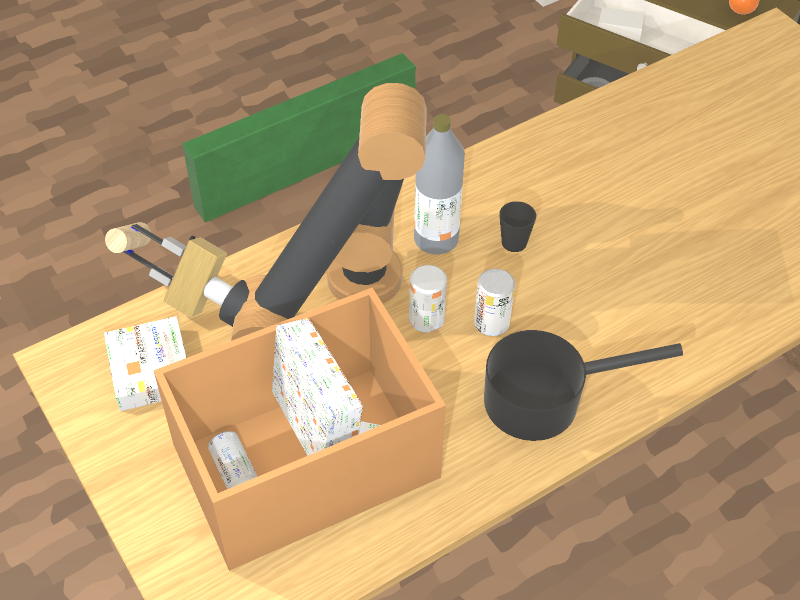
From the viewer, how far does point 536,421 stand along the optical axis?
195.8 cm

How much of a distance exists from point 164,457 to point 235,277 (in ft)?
1.334

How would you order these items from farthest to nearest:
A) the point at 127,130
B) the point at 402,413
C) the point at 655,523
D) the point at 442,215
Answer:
the point at 127,130 → the point at 655,523 → the point at 442,215 → the point at 402,413

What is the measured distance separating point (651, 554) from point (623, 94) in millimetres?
1091

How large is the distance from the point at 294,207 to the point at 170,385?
5.550ft

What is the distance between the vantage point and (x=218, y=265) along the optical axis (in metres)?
2.108

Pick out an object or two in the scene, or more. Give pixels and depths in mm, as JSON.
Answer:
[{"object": "box", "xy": [140, 359], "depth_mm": 2057}]

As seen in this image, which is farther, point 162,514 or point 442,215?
point 442,215

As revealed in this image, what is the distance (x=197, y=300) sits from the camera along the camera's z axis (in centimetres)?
211.0

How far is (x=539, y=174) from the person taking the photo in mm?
2410

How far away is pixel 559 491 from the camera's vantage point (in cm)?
290.2

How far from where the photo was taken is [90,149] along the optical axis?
11.946ft

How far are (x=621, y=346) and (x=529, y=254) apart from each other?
269 millimetres

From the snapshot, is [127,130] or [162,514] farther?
[127,130]

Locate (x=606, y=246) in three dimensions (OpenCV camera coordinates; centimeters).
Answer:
(40.4, -10.5, 228.8)

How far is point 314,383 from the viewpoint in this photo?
1787 mm

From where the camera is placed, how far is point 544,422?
1.962 m

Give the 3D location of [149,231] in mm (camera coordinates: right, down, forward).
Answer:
(-468, -128, 2181)
